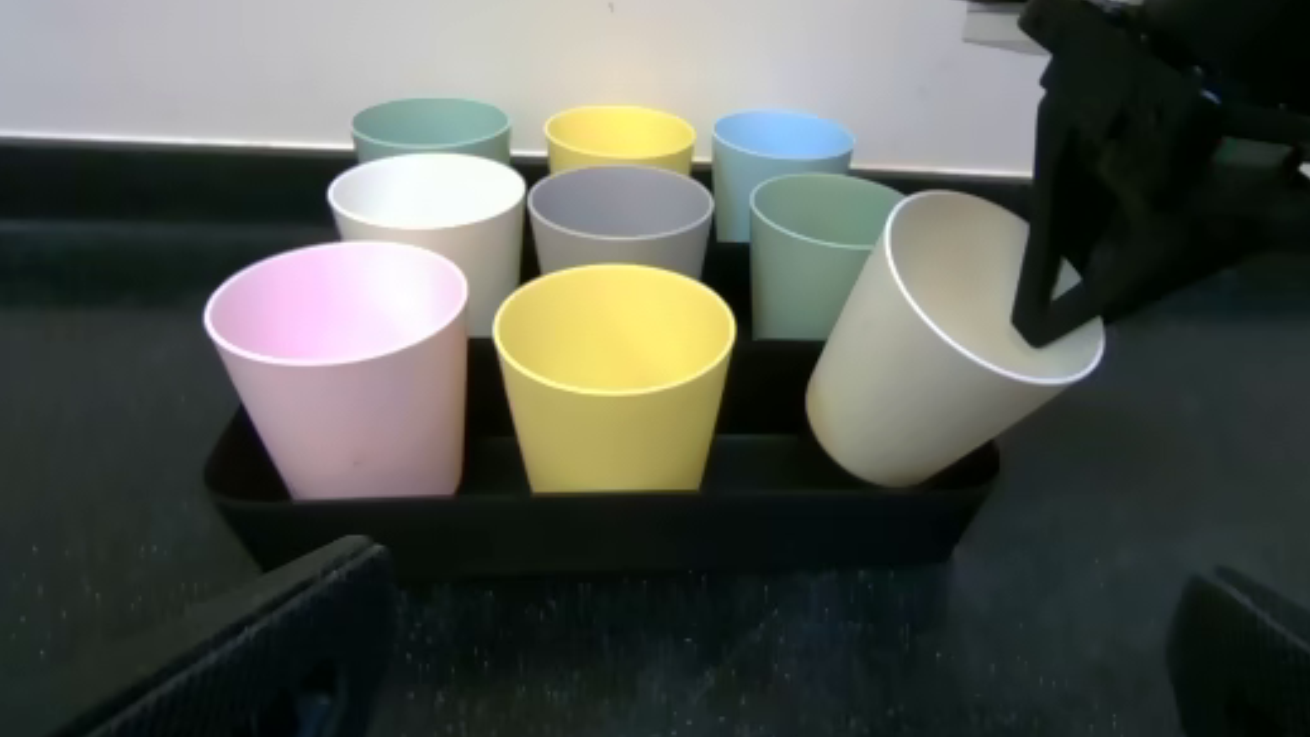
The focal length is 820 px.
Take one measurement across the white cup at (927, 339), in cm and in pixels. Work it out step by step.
Physical size: about 7.1 cm
Edges: (865, 259), (1001, 435)
Size in pixels = sqrt((1001 - 865)^2 + (435 - 259)^2) = 222 px
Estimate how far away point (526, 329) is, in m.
0.278
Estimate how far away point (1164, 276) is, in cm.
19.9
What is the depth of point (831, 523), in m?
0.284
